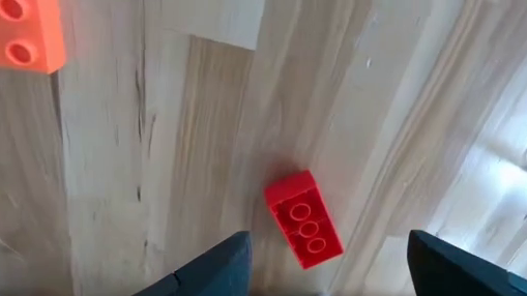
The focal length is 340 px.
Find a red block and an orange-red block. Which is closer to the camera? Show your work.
Red block: at (293, 198), depth ~ 20.6 cm
Orange-red block: at (12, 30), depth ~ 12.7 cm
Compare the depths: 12.7 < 20.6
Closer to the camera: orange-red block
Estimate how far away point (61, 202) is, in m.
0.19
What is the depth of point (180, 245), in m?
0.23
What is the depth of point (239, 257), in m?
0.09
